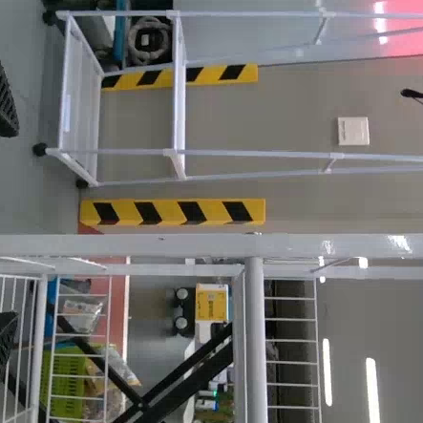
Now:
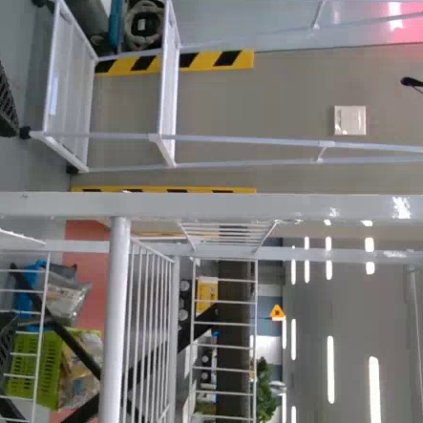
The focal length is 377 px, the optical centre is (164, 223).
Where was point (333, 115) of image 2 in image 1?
[337, 126]
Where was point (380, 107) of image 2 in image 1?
[382, 118]
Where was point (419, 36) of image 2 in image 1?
[419, 49]
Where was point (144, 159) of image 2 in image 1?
[152, 172]
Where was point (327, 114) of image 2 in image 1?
[330, 125]
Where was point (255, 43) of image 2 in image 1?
[258, 58]
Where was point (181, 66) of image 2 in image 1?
[187, 80]
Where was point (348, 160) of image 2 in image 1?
[350, 171]
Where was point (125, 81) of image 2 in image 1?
[131, 96]
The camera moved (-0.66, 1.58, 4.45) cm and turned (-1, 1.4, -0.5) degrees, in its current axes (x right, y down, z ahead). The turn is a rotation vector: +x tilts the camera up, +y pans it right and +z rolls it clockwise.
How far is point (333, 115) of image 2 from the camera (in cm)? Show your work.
In image 1: (337, 126)
Lens distortion: small
With the camera's turn undone = (337, 126) rotated by (1, -1.4, 0.5) degrees = (328, 122)
Parallax in y = 122 − 115 = 7 px, too small to triangulate
Depth by eye ≈ 148.9 cm
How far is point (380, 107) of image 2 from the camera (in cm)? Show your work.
In image 1: (382, 118)
Lens distortion: small
With the camera's turn undone = (382, 118) rotated by (1, -1.4, 0.5) degrees = (372, 114)
Parallax in x = 372 − 380 = -8 px, too small to triangulate
Depth by eye ≈ 145.9 cm
